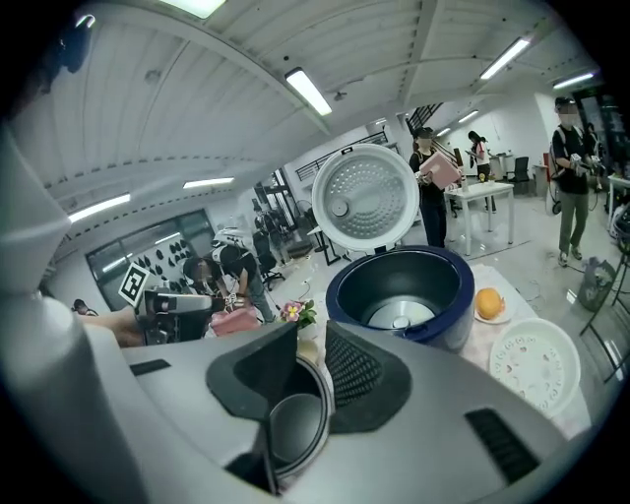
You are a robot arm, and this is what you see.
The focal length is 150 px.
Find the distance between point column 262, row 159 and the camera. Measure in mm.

3471mm

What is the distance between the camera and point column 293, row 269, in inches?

132.5in

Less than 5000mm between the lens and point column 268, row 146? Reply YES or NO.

YES

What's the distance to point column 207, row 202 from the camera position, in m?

3.816m

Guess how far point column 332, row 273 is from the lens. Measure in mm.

2518mm

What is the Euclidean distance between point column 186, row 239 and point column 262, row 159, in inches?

117.3in

